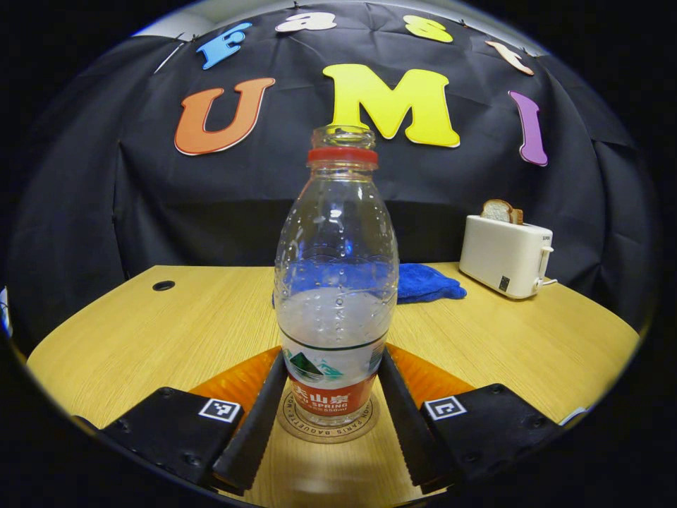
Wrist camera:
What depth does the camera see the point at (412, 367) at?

Around 0.106m

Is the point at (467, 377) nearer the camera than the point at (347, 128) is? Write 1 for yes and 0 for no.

0

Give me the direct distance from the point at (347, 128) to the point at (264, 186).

Around 0.445m

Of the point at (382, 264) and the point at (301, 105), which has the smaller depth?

The point at (382, 264)

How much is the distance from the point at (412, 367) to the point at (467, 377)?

Around 0.124m

